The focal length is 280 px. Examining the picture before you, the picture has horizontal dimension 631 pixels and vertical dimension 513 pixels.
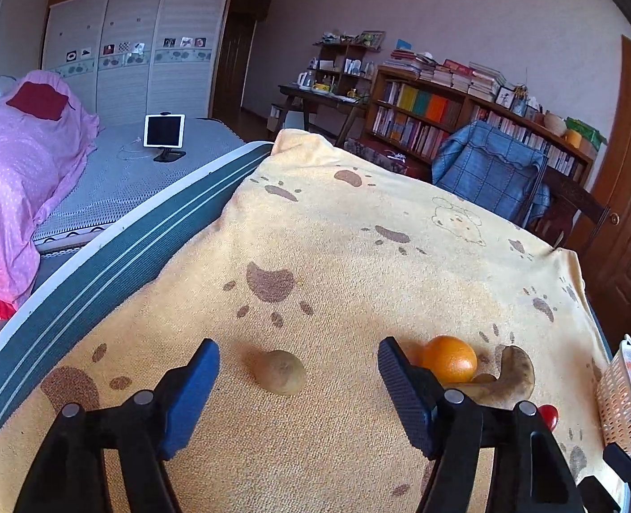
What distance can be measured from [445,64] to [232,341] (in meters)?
1.895

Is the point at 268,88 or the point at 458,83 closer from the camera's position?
the point at 458,83

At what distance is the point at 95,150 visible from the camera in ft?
3.876

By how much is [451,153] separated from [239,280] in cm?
142.2

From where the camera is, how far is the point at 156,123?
3.448ft

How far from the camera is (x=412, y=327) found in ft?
0.690

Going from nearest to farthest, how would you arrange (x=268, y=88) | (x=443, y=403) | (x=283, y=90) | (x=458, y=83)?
(x=443, y=403), (x=458, y=83), (x=283, y=90), (x=268, y=88)

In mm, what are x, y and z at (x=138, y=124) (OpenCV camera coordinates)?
(-1392, -1085, 1683)

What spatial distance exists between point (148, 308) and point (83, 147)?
1.704 m

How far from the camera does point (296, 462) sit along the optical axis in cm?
11.6

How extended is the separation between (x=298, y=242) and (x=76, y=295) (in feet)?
0.675

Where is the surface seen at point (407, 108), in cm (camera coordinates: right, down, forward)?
(67.1, -106.8, 170.9)

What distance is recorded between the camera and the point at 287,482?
106 mm

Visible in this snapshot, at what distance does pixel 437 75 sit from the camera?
4.406 feet

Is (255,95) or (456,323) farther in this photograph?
(255,95)

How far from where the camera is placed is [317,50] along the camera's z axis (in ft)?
8.525

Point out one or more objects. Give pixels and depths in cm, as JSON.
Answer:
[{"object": "yellow towel", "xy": [346, 252], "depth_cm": 25.5}, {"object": "banana", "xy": [507, 377], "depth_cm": 13.8}, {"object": "kiwi", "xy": [279, 372], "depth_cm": 13.7}]

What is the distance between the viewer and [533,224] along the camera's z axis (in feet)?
3.261
